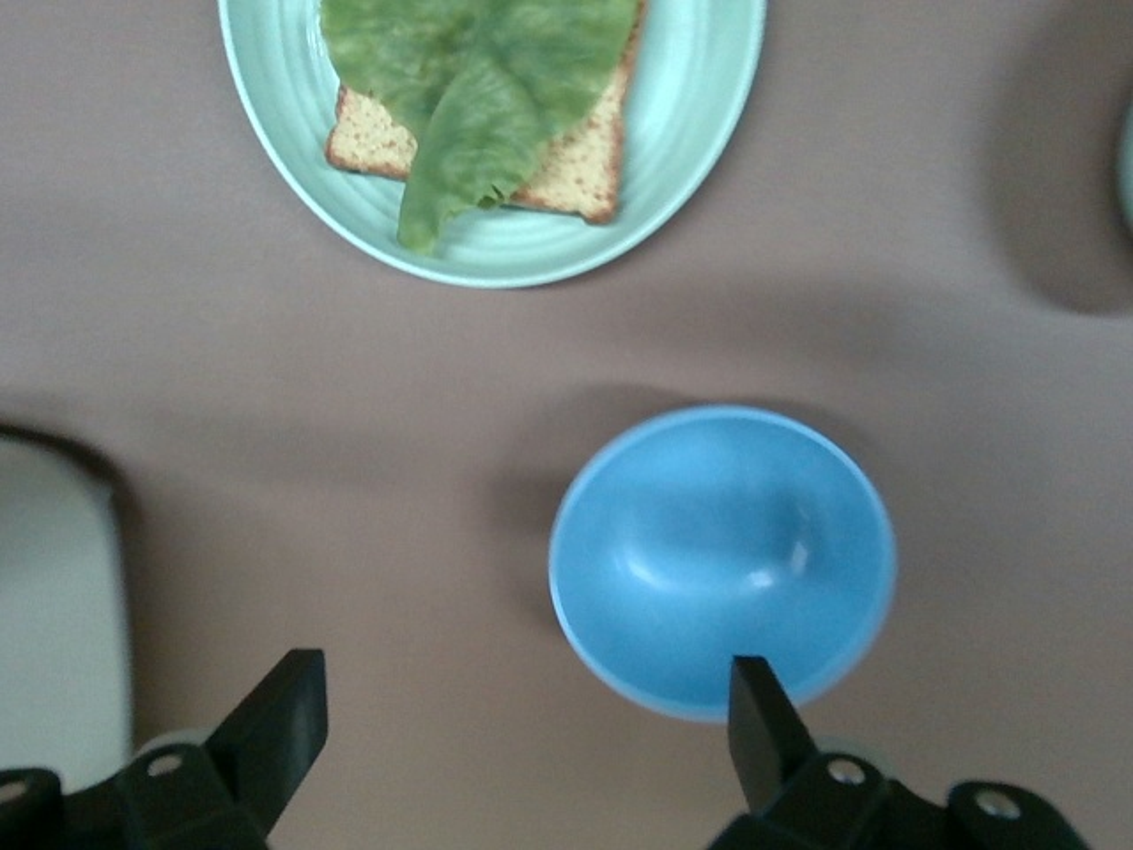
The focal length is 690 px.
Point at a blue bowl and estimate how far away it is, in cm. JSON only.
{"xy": [721, 532], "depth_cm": 32.0}
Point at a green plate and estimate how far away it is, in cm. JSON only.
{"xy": [698, 57], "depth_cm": 26.4}
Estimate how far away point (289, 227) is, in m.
0.299
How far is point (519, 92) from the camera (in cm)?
24.2
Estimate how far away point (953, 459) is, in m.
0.310
